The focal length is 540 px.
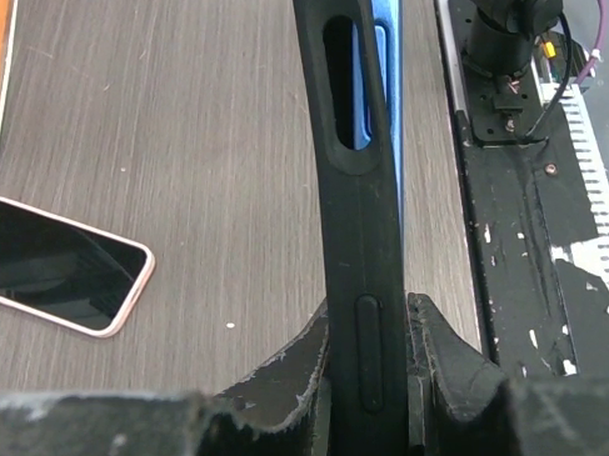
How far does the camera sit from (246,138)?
1.648ft

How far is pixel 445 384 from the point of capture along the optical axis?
79 mm

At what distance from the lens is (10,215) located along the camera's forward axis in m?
0.471

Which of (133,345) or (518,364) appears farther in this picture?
(133,345)

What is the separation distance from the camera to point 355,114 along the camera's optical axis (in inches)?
3.17

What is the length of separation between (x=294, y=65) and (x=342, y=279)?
0.487 m

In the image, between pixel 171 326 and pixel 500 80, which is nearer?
pixel 171 326

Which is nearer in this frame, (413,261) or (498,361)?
(498,361)

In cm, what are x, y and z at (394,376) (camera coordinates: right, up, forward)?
(1.4, -2.3, 8.0)

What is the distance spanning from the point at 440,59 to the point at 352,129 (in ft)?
1.618

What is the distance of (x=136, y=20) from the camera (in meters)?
0.577

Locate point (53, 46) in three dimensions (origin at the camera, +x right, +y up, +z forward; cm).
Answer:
(-23.8, 17.5, 56.6)

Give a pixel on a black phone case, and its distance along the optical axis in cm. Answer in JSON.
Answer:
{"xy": [362, 220], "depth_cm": 8.0}

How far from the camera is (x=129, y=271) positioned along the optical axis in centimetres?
44.2

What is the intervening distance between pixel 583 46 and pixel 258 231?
1.263 ft

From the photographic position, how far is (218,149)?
19.64 inches

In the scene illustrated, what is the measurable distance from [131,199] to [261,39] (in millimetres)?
208

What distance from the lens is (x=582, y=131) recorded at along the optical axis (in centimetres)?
47.7
